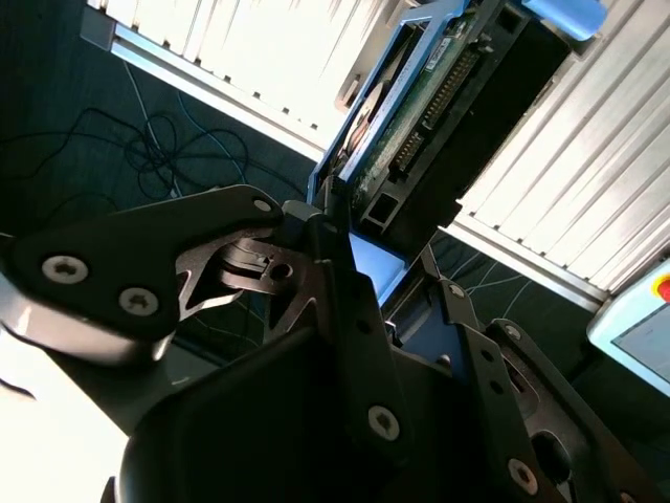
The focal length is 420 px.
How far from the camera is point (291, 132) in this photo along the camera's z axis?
52.9 cm

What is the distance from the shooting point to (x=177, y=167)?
1466 mm

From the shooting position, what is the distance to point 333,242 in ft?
0.36

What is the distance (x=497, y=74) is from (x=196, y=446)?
11.5 cm

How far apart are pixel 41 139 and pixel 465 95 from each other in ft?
5.71

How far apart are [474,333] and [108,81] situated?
61.71 inches

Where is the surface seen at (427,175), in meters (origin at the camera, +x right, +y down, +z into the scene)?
(0.029, -0.023, 0.129)

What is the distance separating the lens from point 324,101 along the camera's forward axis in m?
0.51

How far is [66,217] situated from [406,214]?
1.79 m

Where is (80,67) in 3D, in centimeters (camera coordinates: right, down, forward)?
(-82.2, -58.9, 132.8)

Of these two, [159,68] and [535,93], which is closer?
[535,93]

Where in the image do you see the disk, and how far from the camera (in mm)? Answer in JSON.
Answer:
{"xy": [419, 126], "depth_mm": 125}

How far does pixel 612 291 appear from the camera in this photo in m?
0.59

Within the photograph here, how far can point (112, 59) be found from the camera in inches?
51.50

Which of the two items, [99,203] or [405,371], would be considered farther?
[99,203]

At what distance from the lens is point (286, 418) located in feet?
0.22

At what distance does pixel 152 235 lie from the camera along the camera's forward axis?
83mm

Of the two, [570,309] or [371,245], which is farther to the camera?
[570,309]
